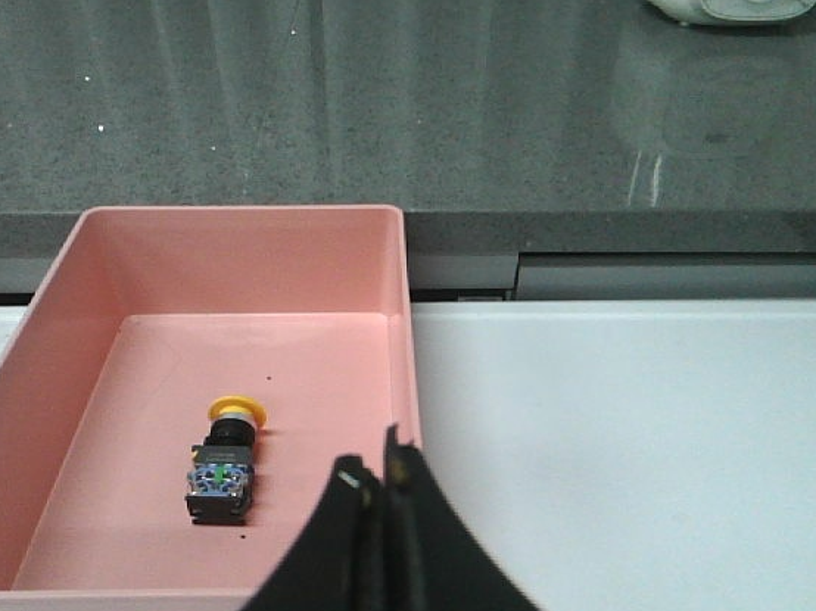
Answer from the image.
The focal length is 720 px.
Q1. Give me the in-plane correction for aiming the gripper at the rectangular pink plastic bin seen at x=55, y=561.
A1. left by 18.5 centimeters, down by 21.4 centimeters

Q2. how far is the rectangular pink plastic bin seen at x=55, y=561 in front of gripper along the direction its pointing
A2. around 24.6 centimeters

